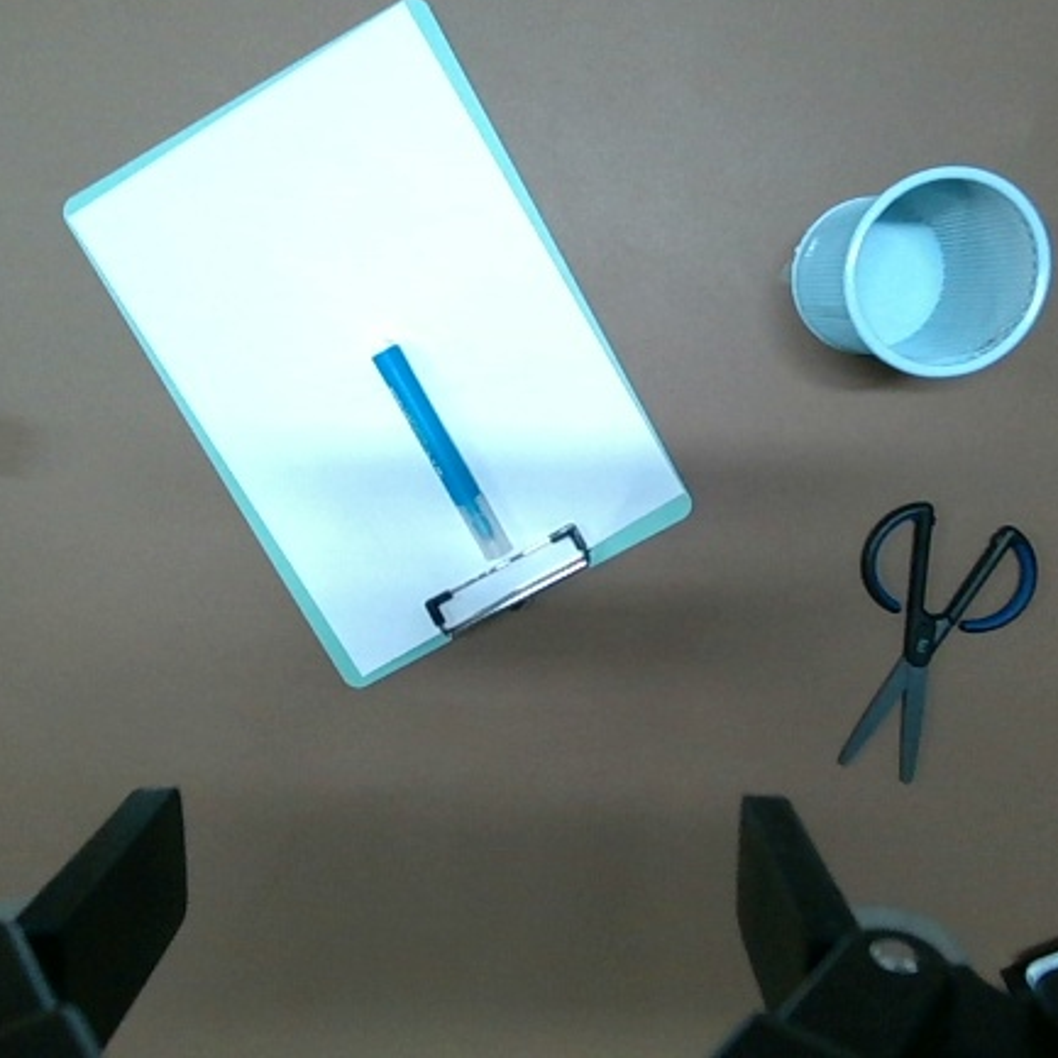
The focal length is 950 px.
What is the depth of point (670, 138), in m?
0.49
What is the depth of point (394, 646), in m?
0.54
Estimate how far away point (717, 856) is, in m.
0.56
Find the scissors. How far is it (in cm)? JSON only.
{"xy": [927, 629], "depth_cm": 52.8}
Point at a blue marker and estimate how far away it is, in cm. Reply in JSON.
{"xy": [394, 367], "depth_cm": 49.9}
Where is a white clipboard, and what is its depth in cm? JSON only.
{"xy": [345, 213], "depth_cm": 49.9}
